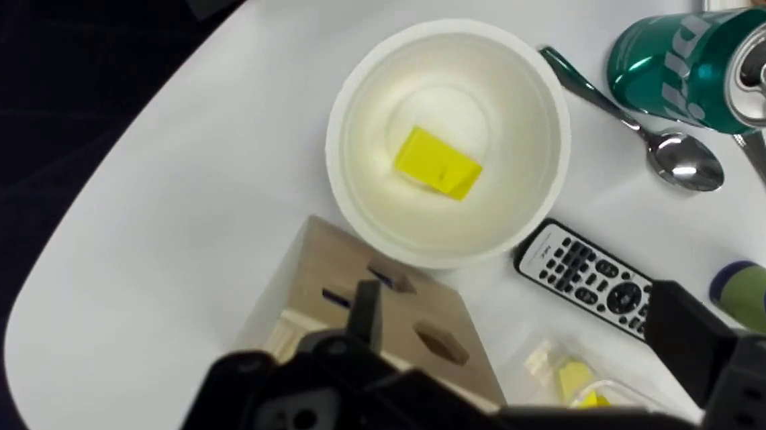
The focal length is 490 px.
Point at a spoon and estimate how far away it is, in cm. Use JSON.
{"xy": [683, 162], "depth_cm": 38.9}
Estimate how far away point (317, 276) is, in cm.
26.4
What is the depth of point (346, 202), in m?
0.31
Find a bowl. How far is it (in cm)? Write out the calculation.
Location: (453, 79)
Edge pixels: (328, 173), (567, 113)
Span in the image = √((567 − 328)² + (173 − 113)²) = 246 px
Actual span ≈ 15.9 cm
Depth = focal length × actual span / span in the image = 490 × 15.9 / 246 = 31.7 cm
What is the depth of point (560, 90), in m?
0.32
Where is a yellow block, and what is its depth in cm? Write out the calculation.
Location: (429, 162)
Edge pixels: (403, 145), (471, 186)
Span in the image = √((471 − 403)² + (186 − 145)²) = 79 px
Actual span ≈ 6.0 cm
Depth = focal length × actual span / span in the image = 490 × 6.0 / 79 = 37.2 cm
